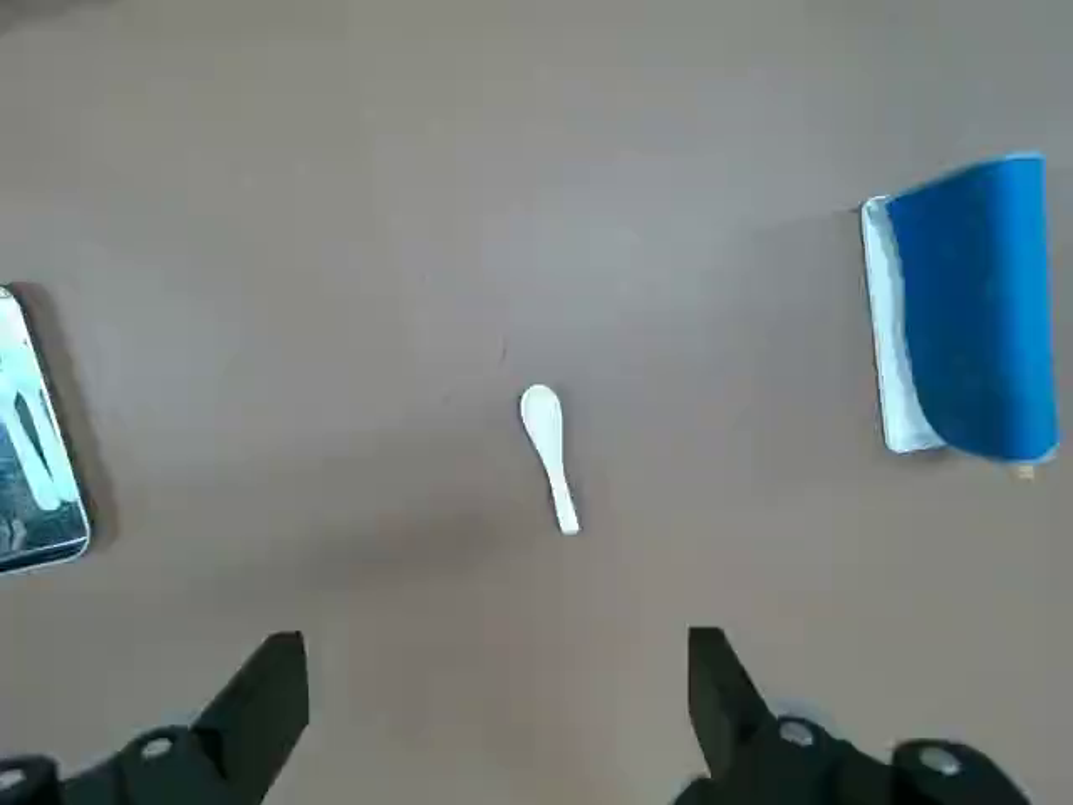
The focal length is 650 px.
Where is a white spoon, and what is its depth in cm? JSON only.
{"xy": [542, 411], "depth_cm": 60.2}
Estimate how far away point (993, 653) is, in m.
0.65
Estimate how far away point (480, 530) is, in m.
0.63
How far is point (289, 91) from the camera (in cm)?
57.7
